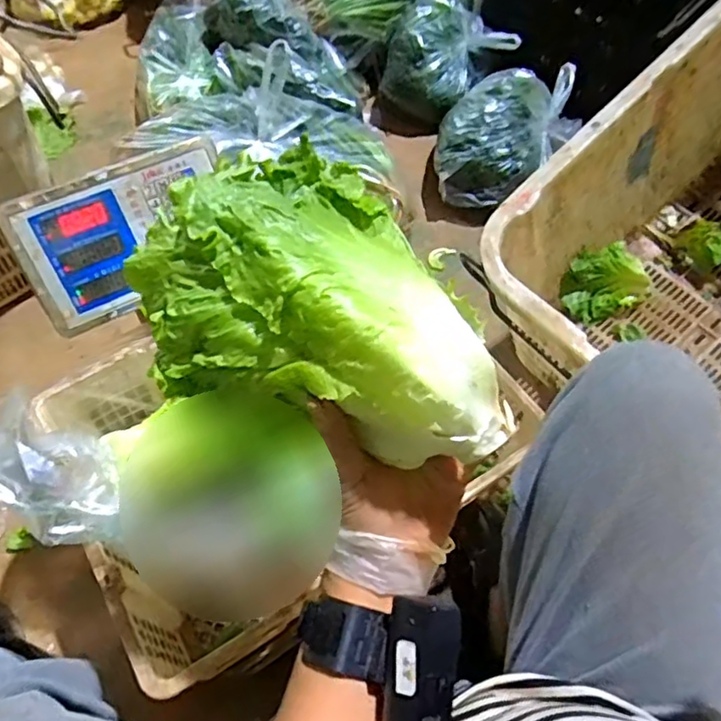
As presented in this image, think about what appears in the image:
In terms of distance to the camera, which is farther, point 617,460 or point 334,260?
point 617,460

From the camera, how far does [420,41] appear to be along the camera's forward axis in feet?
3.867

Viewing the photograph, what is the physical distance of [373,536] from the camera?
0.330 metres

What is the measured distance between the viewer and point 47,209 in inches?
24.39

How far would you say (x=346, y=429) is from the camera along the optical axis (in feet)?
1.070

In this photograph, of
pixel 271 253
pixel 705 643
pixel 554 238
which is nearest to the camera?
pixel 271 253

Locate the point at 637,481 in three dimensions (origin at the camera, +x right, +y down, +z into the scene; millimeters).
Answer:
(200, 87, 434)

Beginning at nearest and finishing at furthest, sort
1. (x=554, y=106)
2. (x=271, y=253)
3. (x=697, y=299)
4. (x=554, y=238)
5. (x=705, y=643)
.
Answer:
1. (x=271, y=253)
2. (x=705, y=643)
3. (x=554, y=238)
4. (x=697, y=299)
5. (x=554, y=106)

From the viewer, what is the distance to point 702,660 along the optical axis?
43.2cm

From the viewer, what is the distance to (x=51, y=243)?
2.056 feet

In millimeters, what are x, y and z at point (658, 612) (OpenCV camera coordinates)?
(217, 184, 438)

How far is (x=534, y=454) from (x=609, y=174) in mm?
497

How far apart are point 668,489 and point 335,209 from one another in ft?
1.010

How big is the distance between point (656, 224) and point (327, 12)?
0.738 metres

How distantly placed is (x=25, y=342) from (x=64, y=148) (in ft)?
1.454

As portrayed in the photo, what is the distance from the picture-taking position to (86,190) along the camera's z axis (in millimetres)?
632

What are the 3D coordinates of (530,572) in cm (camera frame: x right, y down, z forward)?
(14.1, 17.6, 49.8)

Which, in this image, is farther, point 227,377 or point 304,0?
point 304,0

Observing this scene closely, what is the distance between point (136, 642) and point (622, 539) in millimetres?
414

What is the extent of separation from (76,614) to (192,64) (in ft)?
3.373

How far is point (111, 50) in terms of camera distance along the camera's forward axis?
1.422m

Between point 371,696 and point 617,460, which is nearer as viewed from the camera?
point 371,696

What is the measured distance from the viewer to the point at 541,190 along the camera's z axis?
705mm
